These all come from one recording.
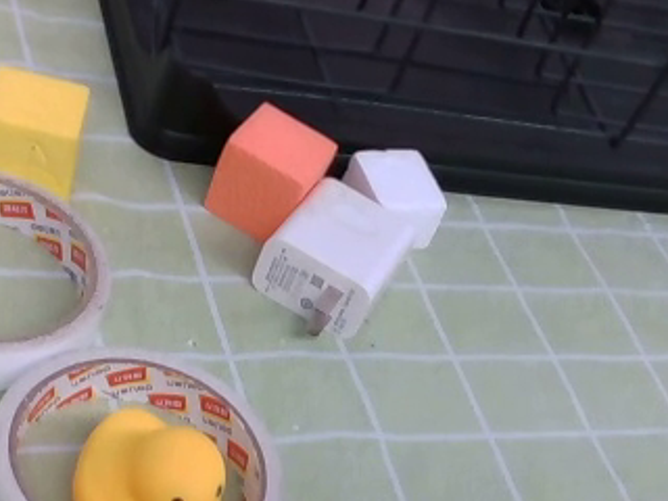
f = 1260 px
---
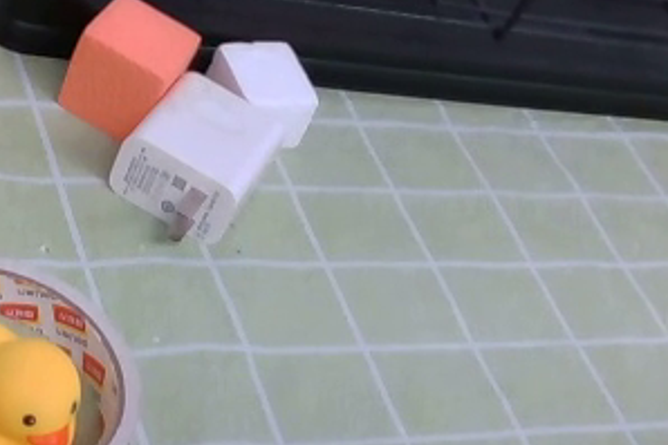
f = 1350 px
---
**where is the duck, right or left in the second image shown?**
Left.

